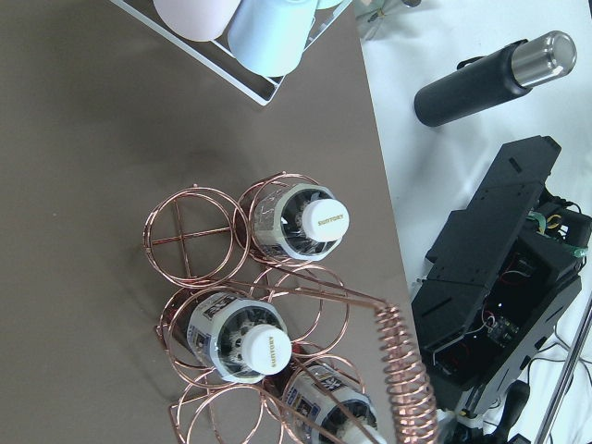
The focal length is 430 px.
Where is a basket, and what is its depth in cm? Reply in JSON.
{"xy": [185, 241], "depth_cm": 47.1}
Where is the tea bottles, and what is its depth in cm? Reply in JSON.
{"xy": [314, 220], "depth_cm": 36.0}
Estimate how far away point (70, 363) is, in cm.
42.7
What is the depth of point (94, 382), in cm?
43.6
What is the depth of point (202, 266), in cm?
47.8
